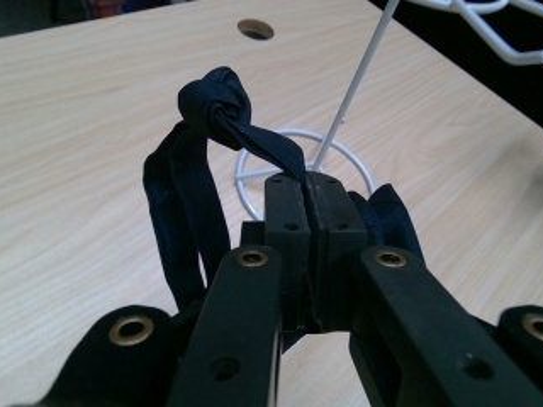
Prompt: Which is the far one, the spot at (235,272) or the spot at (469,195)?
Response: The spot at (469,195)

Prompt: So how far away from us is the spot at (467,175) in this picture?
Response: 41.6cm

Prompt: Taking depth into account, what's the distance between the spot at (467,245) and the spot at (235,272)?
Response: 34.6cm

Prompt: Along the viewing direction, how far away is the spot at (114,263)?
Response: 26.7cm

